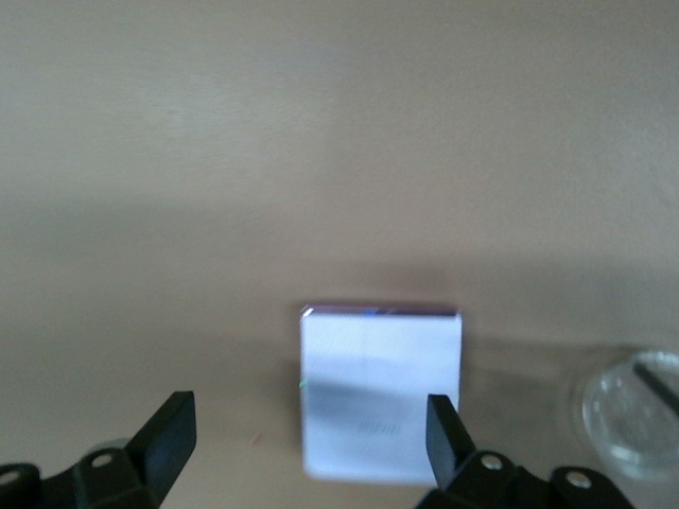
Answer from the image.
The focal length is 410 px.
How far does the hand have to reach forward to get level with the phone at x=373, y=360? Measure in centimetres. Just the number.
2.9
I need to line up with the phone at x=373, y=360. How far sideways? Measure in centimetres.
right by 2.6
